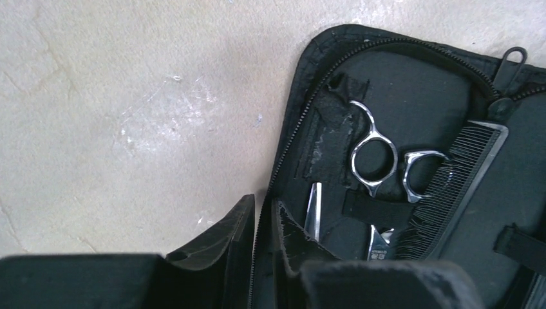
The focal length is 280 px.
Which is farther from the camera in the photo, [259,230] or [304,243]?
[259,230]

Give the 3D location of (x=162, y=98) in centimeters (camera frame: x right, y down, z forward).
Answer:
(-5.9, -3.0, 14.1)

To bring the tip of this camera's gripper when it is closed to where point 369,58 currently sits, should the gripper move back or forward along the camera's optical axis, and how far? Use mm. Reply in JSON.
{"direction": "back", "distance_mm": 19}

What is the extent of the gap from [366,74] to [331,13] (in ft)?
0.11

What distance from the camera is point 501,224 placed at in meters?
0.15

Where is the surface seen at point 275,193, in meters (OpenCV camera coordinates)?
(-0.001, 0.020, 0.151)

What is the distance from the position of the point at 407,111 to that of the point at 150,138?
0.13 meters

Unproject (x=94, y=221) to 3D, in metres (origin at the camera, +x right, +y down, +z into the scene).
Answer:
(-0.109, 0.039, 0.164)

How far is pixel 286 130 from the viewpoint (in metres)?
0.14

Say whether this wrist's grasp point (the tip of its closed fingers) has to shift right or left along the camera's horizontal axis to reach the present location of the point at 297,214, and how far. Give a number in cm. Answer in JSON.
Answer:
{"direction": "right", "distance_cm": 1.9}

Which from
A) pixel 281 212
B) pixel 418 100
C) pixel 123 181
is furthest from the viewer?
pixel 123 181

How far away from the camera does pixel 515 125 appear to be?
0.435 feet

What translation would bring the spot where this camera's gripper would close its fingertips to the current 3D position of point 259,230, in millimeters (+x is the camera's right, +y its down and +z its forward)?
(-2, 17, 7)

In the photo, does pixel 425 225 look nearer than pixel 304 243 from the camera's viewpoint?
No

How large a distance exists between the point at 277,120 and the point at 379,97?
0.05 m

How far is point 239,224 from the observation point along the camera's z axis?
10.0 cm

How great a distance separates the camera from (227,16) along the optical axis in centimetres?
12.9

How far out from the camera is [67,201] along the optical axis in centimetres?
16.0

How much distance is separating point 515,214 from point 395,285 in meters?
0.16

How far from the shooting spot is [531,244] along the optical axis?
0.14m

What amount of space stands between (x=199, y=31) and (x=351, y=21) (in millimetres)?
72

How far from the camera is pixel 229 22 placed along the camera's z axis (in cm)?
13.0

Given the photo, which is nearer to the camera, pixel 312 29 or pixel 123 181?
pixel 312 29

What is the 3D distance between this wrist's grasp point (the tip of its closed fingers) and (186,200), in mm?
46

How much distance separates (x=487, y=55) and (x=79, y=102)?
0.676 feet

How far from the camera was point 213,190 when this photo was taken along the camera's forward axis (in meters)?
0.16

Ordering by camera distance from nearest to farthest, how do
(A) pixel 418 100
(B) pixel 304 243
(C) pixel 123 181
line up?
(B) pixel 304 243
(A) pixel 418 100
(C) pixel 123 181
